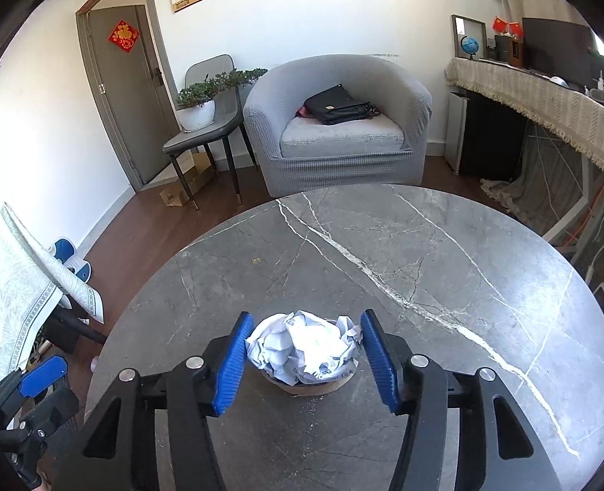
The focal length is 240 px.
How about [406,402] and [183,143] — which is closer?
[406,402]

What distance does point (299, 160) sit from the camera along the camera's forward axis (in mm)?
890

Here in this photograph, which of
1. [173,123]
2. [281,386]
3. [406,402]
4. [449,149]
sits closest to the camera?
[406,402]

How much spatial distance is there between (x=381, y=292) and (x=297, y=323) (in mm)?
89

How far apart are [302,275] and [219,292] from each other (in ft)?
0.229

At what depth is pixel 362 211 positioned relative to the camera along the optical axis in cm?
23.2

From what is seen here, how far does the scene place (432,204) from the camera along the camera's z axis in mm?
224

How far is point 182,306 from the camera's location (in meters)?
0.183

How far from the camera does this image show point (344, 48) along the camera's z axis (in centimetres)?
100.9

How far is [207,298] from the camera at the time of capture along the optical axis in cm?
18.6

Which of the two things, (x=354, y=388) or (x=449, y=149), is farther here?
(x=449, y=149)

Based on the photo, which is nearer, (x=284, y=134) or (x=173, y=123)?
(x=284, y=134)

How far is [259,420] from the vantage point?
113 mm

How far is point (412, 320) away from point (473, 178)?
1430 mm

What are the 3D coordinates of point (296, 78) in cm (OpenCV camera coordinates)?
(-3.3, -85.4, 102.7)

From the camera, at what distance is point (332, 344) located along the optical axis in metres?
0.093

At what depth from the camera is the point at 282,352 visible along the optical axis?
0.095 m

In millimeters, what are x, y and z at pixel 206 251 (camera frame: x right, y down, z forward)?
(-95, 5, 228)

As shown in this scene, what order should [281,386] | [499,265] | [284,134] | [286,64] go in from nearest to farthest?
1. [281,386]
2. [499,265]
3. [284,134]
4. [286,64]

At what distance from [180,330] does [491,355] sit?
0.227 meters

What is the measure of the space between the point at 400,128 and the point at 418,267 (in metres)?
0.855

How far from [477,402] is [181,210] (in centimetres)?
158.2

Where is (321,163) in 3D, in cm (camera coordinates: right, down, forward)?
(7.4, -31.4, 89.0)
